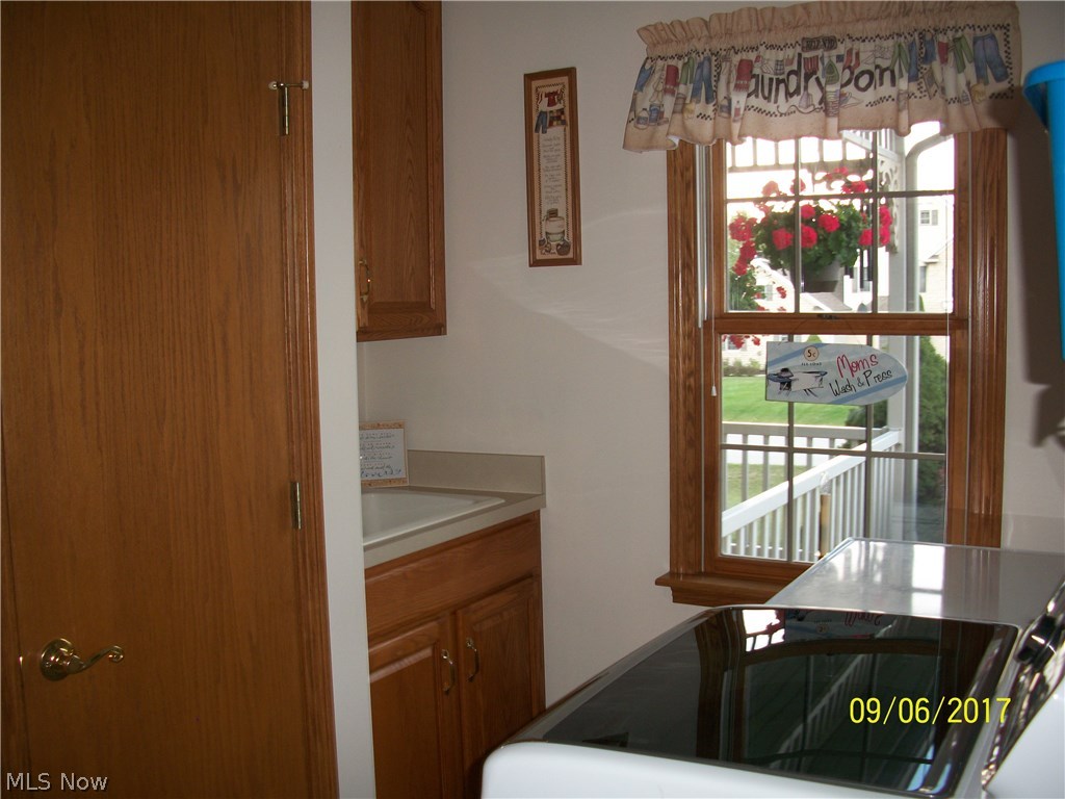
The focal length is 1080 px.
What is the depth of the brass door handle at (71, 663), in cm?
164.8
